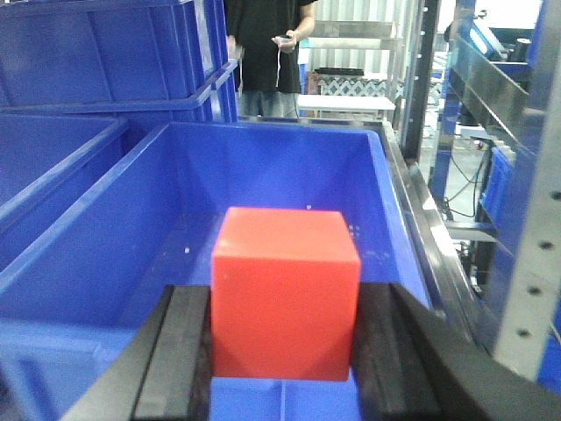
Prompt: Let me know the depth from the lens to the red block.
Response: 9.9cm

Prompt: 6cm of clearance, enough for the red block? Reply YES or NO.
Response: YES

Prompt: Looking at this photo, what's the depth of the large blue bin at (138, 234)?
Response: 59.6cm

